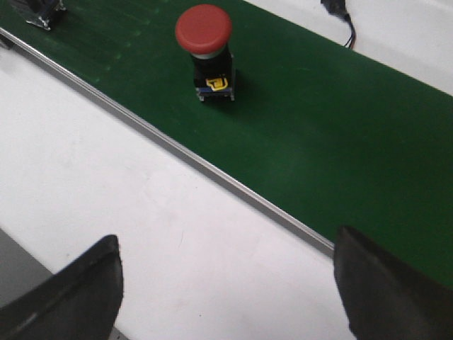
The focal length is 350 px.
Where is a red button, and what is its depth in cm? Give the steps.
Location: (203, 26)
Edge pixels: (175, 29), (231, 29)
Span in the image = 231 - 175 = 56 px
Real span ~ 3.5 cm
Distance from the camera = focal length * real span / span in the image = 350 * 3.5 / 56 = 21.9 cm
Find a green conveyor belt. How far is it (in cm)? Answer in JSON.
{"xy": [342, 139], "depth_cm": 26.8}
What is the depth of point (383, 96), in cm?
27.6
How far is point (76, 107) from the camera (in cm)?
38.6
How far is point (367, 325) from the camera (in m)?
0.09
